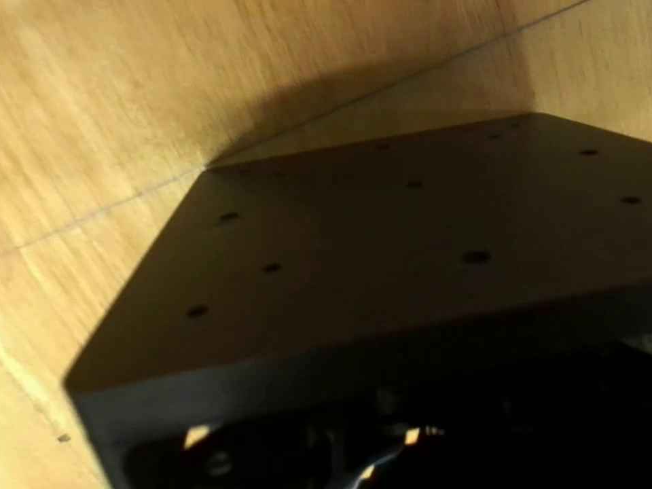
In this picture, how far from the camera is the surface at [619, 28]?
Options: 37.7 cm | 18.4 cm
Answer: 18.4 cm
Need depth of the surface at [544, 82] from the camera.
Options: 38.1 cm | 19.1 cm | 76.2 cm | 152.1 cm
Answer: 19.1 cm
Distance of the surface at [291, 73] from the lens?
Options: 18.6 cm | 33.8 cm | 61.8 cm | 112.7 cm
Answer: 18.6 cm
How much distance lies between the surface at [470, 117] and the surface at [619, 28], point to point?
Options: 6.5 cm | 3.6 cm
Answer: 6.5 cm
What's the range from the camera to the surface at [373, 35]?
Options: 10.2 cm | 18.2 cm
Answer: 18.2 cm
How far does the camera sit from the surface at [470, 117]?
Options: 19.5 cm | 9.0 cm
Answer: 19.5 cm
